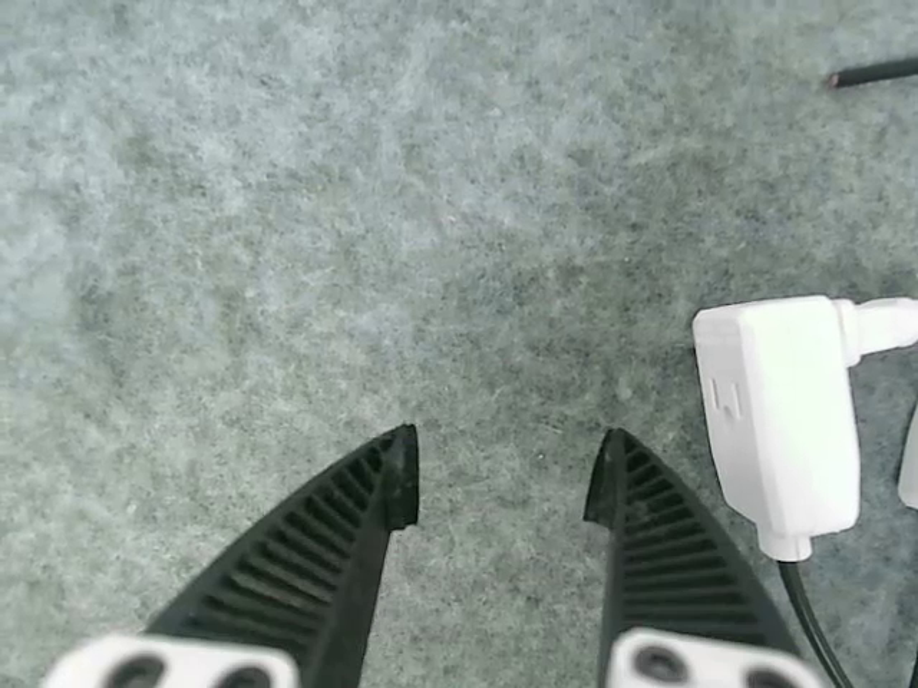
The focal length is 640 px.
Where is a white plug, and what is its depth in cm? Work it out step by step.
Position in the image: (776, 357)
Edges: (805, 297), (805, 558)
Apparent size = 558 - 297 = 261 px
True size ≈ 5.8 cm
Depth = focal length × true size / apparent size = 640 × 5.8 / 261 = 14.2 cm
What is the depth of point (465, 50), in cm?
16.1
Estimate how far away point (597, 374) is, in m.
0.16
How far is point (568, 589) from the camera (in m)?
0.16
